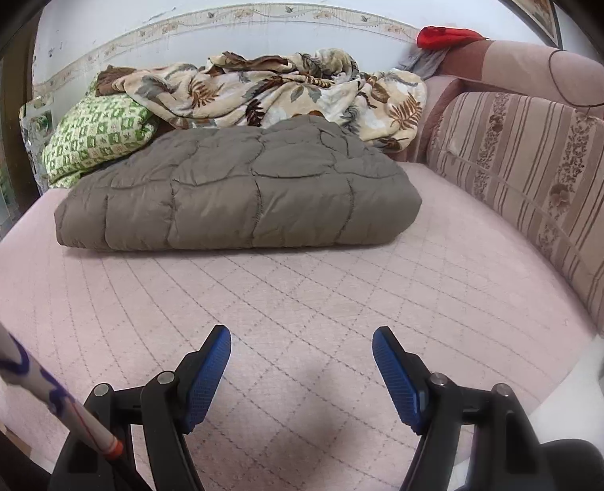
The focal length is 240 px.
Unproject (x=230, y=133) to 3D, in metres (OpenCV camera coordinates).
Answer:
(-0.121, -0.192, 0.370)

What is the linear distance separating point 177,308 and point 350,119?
1.991 ft

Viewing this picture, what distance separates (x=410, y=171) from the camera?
24.52 inches

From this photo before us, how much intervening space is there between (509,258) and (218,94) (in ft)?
2.616

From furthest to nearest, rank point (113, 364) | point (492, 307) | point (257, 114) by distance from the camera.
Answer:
1. point (257, 114)
2. point (492, 307)
3. point (113, 364)

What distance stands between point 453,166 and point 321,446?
28.71 inches

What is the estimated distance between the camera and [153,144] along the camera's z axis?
35.2cm

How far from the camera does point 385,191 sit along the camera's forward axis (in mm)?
264

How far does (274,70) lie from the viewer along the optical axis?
2.021 ft

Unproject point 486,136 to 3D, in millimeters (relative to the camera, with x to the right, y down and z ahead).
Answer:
(479, -298, 455)

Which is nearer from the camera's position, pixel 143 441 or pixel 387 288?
pixel 143 441

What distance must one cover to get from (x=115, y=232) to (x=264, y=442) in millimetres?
272

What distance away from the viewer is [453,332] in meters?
0.193

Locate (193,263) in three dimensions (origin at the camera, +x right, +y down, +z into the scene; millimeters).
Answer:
(-127, 20, 266)

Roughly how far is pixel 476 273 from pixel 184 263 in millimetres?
372

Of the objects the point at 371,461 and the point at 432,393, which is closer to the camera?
the point at 432,393

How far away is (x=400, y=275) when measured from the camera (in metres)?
0.261

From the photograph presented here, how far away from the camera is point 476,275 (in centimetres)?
26.1

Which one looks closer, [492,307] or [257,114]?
[492,307]

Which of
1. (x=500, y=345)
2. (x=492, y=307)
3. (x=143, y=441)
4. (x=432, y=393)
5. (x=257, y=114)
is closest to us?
(x=432, y=393)

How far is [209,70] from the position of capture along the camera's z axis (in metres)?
0.625

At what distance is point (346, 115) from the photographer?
1.925 feet

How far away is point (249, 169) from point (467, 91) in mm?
791
